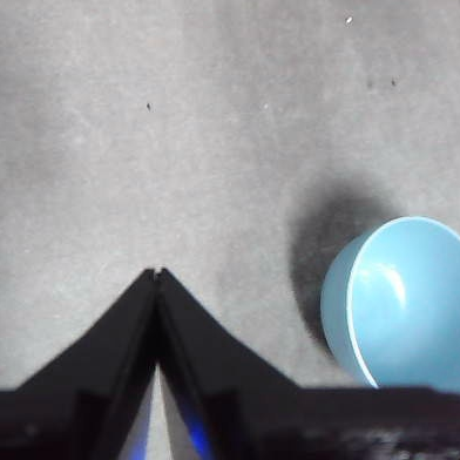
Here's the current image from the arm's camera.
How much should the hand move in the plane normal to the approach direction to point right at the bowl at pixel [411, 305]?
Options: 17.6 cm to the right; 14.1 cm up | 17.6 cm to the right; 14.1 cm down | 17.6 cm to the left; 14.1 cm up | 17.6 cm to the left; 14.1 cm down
17.6 cm to the right; 14.1 cm down
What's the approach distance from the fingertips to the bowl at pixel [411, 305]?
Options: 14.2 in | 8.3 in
8.3 in
